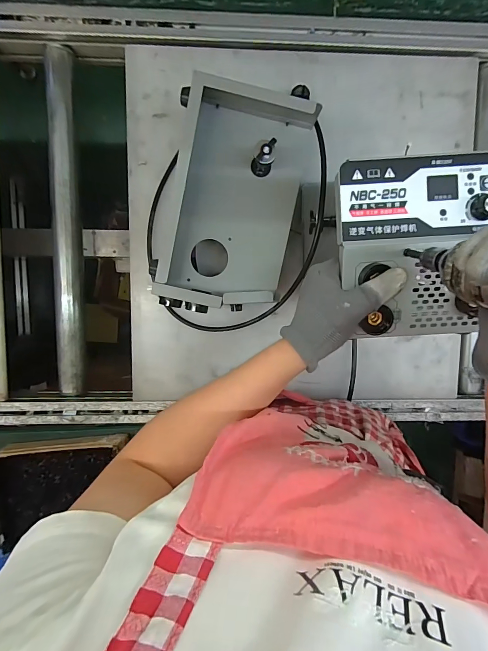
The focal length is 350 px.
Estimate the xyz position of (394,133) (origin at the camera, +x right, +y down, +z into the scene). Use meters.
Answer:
(0.249, -0.318, 0.571)

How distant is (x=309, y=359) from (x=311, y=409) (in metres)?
0.158

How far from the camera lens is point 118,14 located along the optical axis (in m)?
0.551

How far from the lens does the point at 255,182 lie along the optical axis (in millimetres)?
500

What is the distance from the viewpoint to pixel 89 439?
574mm

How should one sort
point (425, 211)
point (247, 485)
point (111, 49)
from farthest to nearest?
1. point (111, 49)
2. point (425, 211)
3. point (247, 485)

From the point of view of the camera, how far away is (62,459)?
55.1 centimetres

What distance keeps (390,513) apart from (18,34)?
2.694 ft

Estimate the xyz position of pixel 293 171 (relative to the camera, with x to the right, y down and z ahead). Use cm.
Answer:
(7.1, -22.2, 49.9)

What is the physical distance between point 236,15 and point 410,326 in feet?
1.903

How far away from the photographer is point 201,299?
1.547ft

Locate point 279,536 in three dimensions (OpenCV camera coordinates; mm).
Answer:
(21, 122, 200)

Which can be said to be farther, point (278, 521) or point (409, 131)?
point (409, 131)

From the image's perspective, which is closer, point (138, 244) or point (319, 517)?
point (319, 517)

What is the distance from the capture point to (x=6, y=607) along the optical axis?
168 millimetres

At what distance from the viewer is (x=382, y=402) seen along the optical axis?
2.078 ft

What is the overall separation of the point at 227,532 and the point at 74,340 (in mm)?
515

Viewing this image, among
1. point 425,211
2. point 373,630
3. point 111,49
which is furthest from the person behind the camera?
point 111,49

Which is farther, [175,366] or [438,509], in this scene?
[175,366]

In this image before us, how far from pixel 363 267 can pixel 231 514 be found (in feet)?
0.767

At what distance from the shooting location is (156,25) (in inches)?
21.98

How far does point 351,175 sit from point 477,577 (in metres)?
0.306

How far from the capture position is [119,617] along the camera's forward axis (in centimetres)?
15.9
